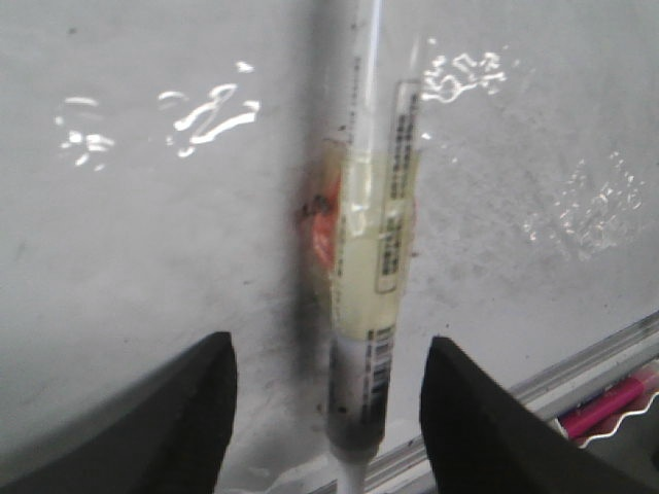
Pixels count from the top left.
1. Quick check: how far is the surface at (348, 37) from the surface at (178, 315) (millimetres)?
I'd say 74 millimetres.
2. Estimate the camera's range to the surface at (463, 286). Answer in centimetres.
The depth is 15.7 centimetres.
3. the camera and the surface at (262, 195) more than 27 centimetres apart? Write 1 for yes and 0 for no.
0
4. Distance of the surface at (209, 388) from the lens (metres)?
Around 0.090 metres.
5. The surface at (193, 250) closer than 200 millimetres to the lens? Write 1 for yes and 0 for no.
1
